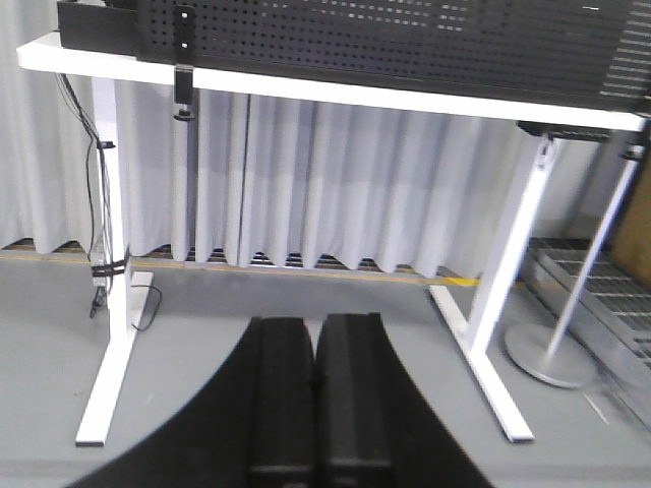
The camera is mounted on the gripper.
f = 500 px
Prompt: Please verify whether the lens is less than 90 cm from pixel (612, 265). Answer in JSON.
Response: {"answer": false}

Prompt: Of pixel (517, 313) and pixel (192, 383), which lies nearer to the camera? Answer in JSON.
Response: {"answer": "pixel (192, 383)"}

Prompt: Is pixel (361, 283) farther from the camera than pixel (305, 117), or is it the other way around? Answer in JSON.
Response: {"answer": "pixel (361, 283)"}

Prompt: Estimate depth: pixel (59, 148). Report lengths in cm. Answer in JSON.
Response: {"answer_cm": 163}

Prompt: What's the distance to pixel (256, 198) from the camera position? Report lengths in cm. Answer in JSON.
Response: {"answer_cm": 170}

Prompt: Find the distance between pixel (305, 117) and pixel (192, 383). Report lengths in cm. Answer in JSON.
Response: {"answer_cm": 86}

